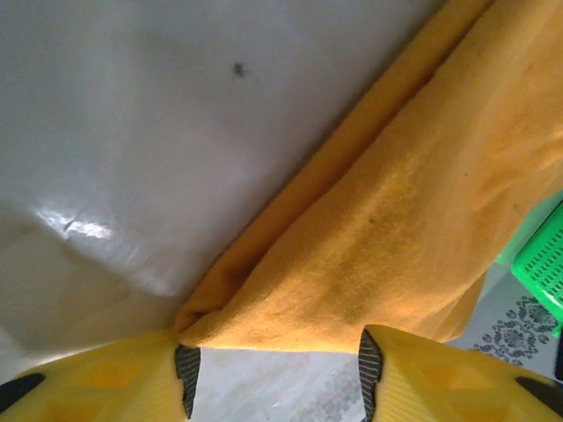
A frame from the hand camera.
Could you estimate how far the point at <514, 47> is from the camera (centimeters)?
7.8

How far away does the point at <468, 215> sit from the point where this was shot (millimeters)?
133

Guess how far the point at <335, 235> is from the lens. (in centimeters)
8.0

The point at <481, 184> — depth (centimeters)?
12.8

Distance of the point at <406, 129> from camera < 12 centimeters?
yep

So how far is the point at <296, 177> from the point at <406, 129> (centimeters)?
2.7

